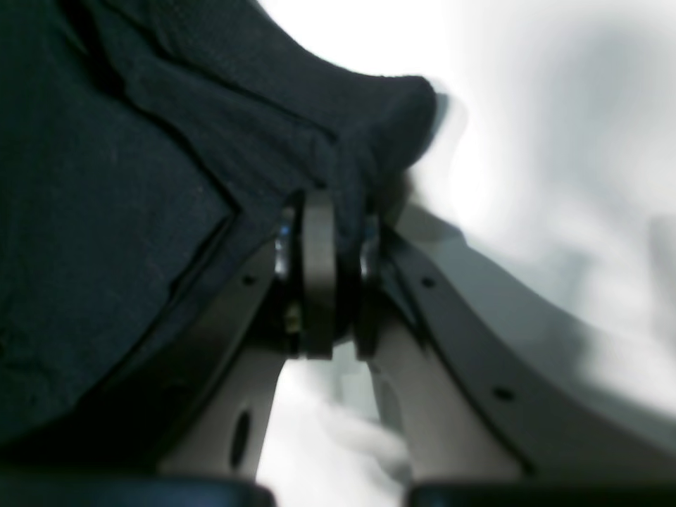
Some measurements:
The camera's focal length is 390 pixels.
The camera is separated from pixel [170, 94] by 13.9cm.
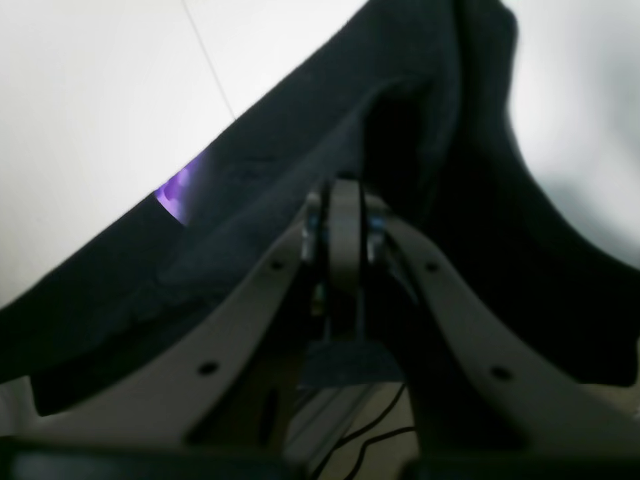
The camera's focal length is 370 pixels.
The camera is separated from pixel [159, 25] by 27.9cm.
